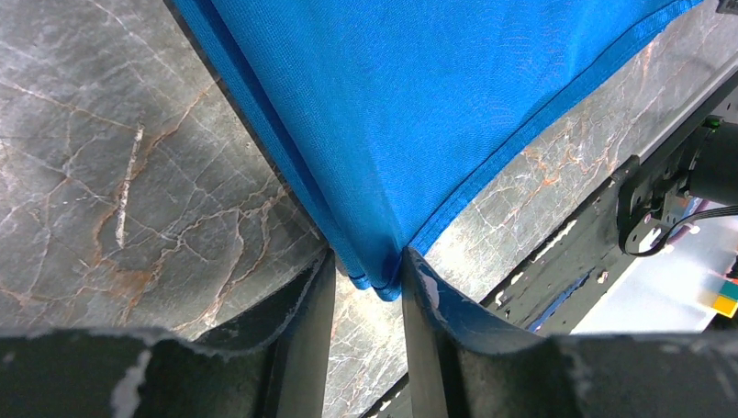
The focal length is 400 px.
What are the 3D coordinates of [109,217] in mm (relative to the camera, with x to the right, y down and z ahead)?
(-69, 2, 105)

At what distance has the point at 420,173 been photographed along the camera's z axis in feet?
0.53

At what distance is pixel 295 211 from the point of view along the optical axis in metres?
0.14

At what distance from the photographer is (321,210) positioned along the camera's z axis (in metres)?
0.14

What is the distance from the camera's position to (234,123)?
115 millimetres

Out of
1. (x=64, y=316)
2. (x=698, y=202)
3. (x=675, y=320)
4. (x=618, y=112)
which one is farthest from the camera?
(x=675, y=320)

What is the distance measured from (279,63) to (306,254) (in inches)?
2.65

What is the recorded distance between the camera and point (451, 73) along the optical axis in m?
0.15

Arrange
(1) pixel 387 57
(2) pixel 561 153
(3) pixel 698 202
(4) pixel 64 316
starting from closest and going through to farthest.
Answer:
(4) pixel 64 316 → (1) pixel 387 57 → (2) pixel 561 153 → (3) pixel 698 202

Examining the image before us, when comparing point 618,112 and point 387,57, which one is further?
point 618,112

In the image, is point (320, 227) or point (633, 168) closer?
point (320, 227)

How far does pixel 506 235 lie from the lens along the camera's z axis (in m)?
0.22

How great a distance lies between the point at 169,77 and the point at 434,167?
102 mm

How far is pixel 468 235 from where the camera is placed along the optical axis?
0.654ft

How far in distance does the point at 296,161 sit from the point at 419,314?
63 millimetres

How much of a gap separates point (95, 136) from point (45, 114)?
10 mm

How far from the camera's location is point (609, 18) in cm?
19.9

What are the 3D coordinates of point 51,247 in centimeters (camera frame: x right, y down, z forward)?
(-8.0, 1.0, 10.0)

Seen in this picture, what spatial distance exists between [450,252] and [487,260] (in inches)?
1.37

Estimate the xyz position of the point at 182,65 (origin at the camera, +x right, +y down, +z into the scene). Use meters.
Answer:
(-0.048, -0.037, 0.102)

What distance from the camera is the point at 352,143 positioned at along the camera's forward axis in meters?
0.13

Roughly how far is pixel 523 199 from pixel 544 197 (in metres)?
0.02

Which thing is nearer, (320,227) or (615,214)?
(320,227)
